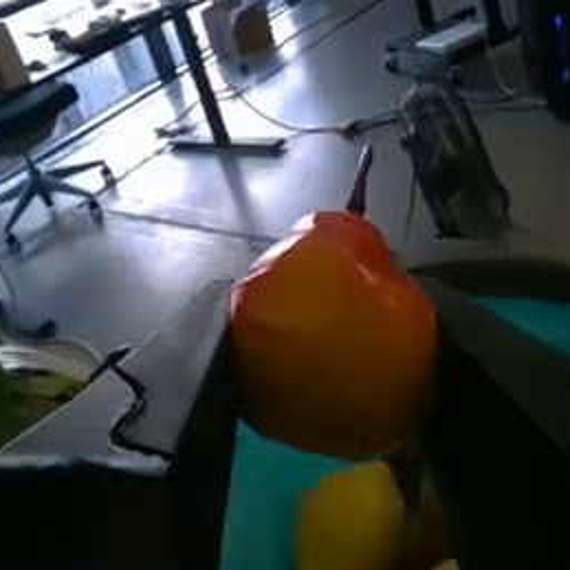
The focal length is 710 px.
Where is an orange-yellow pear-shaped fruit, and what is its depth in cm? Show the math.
Location: (333, 322)
Edge pixels: (334, 214), (334, 454)
Apparent size = 454 − 214 = 240 px
Actual size ≈ 3.0 cm
Depth = focal length × actual size / apparent size = 710 × 3.0 / 240 = 8.9 cm
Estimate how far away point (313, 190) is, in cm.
279.8
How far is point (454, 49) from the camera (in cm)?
323.1
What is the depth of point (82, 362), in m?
2.235
